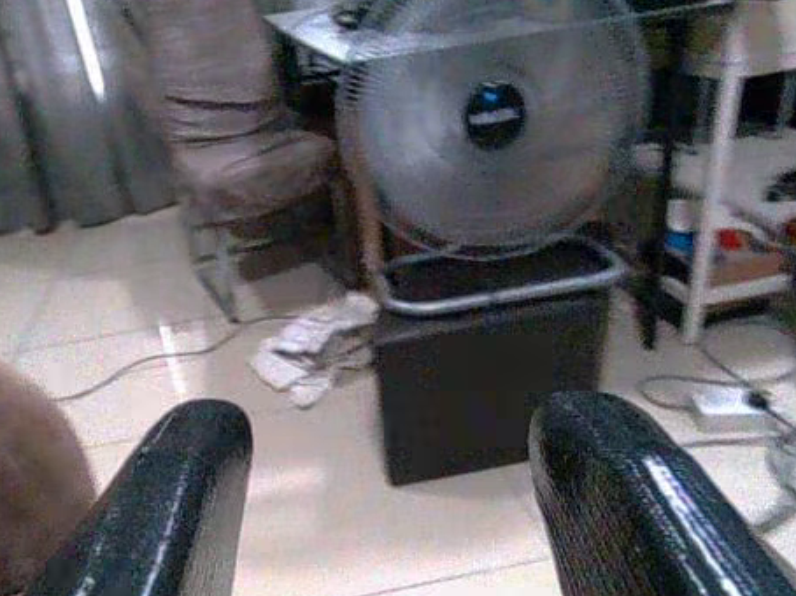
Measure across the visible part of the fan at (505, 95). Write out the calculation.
Real size ≈ 44.4 cm
Opposite edges: (342, 145), (646, 54)
Size in the image = √((646 - 342)² + (145 - 54)²) = 317 px
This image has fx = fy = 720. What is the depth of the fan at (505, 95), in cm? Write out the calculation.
Distance = focal length × real size / size in the image = 720 × 44.4 / 317 = 100.8 cm
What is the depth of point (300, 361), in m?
1.585
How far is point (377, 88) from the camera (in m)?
1.043
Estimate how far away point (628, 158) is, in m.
1.051
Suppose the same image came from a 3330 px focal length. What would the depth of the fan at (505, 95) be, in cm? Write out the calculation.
Distance = focal length × real size / size in the image = 3330 × 44.4 / 317 = 466.4 cm
